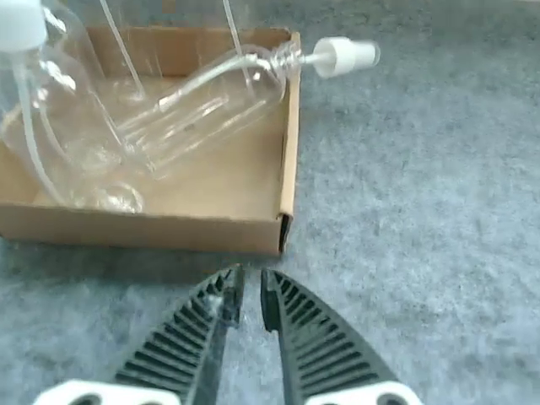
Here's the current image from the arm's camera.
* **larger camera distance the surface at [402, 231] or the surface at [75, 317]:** surface at [402, 231]
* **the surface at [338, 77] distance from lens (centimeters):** 29
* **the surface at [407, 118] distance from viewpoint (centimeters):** 26
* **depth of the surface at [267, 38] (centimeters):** 26
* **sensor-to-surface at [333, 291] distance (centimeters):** 19
